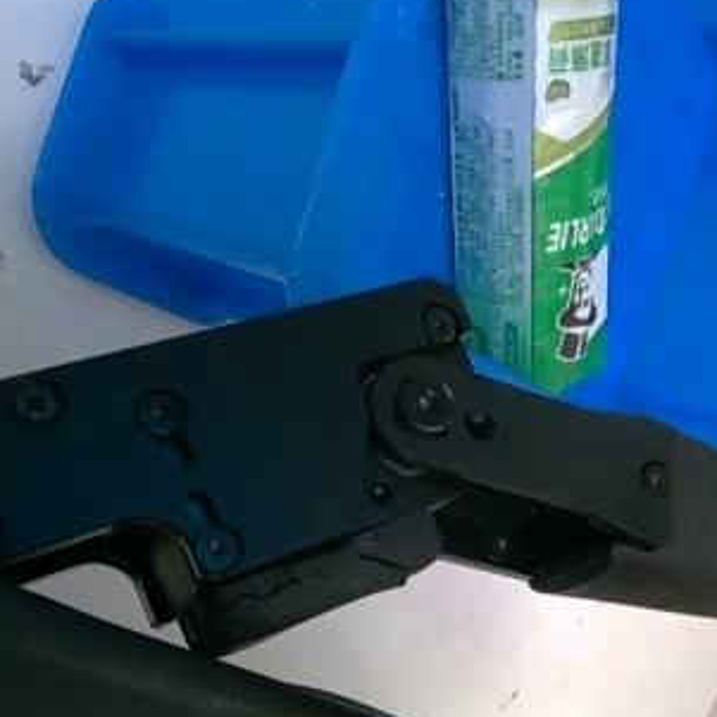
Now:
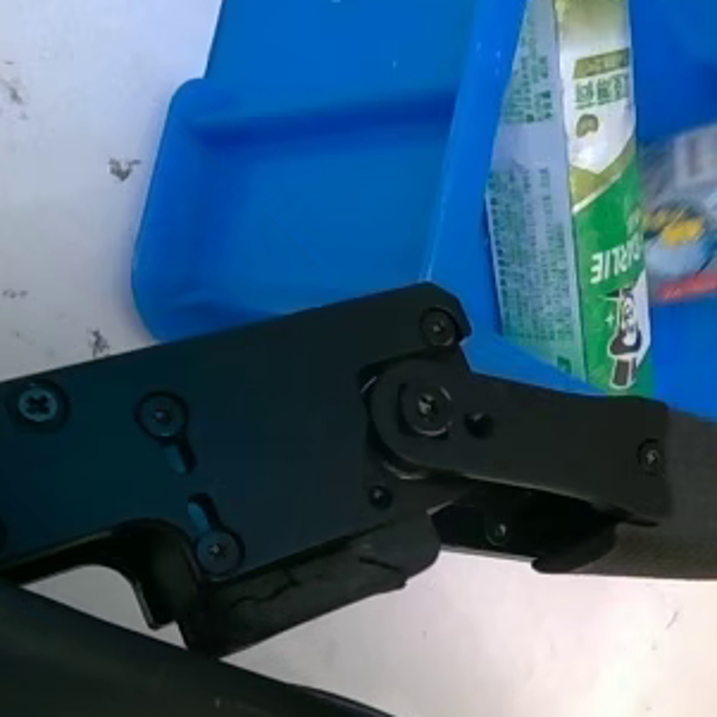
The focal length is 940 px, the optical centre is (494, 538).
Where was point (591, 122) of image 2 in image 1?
[563, 88]
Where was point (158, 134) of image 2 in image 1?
[73, 43]
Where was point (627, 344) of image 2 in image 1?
[579, 317]
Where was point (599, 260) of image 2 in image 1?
[556, 230]
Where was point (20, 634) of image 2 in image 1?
on the gripper
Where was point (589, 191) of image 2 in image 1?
[553, 158]
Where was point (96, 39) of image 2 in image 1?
out of view
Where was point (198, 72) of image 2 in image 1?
out of view
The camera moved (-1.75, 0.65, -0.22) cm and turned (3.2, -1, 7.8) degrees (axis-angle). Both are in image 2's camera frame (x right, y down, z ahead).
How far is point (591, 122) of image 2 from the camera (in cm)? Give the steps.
In image 1: (563, 88)
Lens distortion: small
With the camera's turn undone = (563, 88) rotated by (-3.2, 1, -7.8) degrees = (521, 144)
Parallax in x = 521 - 591 = -70 px
Pixels from centre = 521 - 494 = 27 px
Depth = (focal length × move right - pixels from centre × move ahead) / parallax = (940 × (-1.75) - 27 × (-0.22)) / (-70) = (-1645 - (-5.94)) / (-70) = -1639.06 / (-70) = 23.4 cm
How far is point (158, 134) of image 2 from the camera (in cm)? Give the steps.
In image 1: (73, 43)
Lens distortion: too large to triangulate
Estimated depth ≈ 16.0 cm
